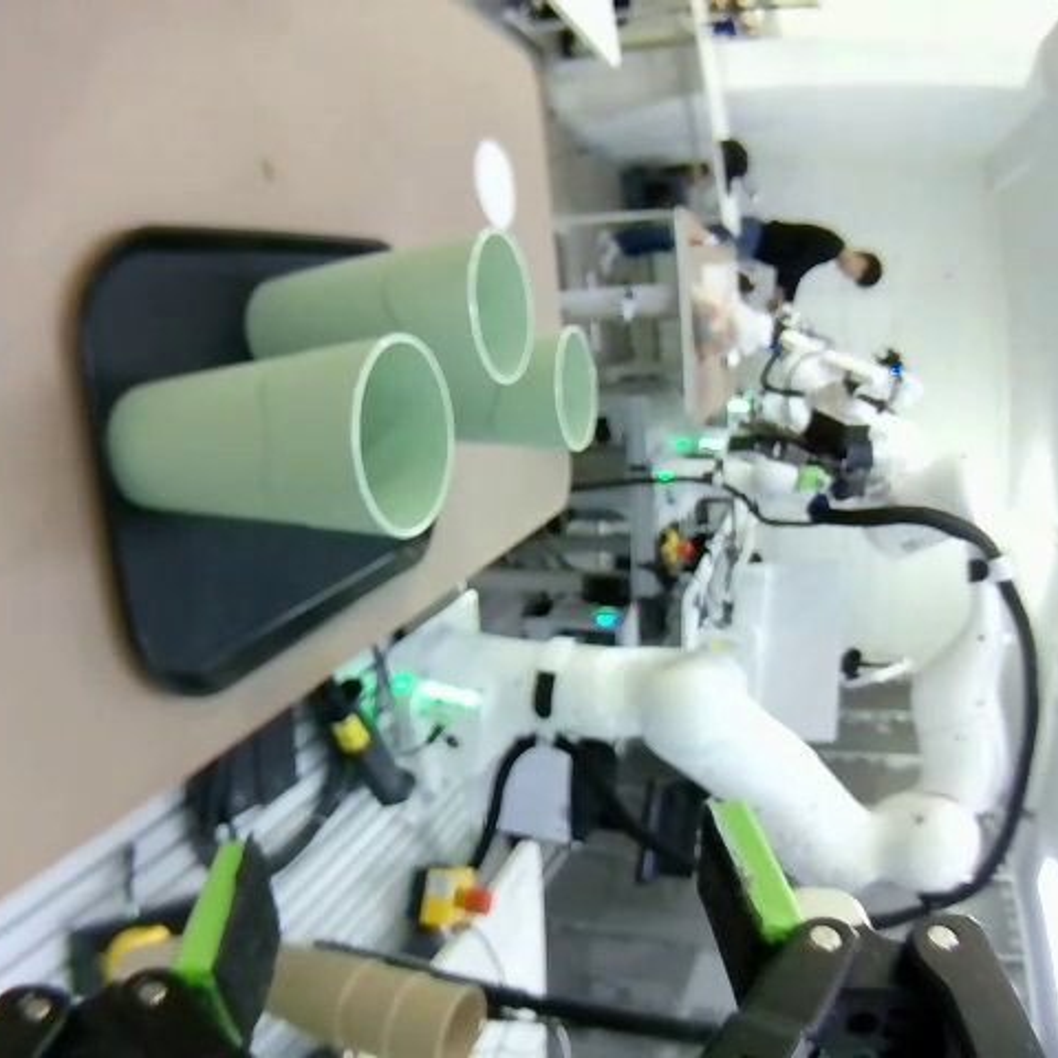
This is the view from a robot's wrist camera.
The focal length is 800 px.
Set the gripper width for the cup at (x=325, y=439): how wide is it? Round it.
About 7 centimetres
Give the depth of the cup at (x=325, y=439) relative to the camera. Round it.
About 31 centimetres
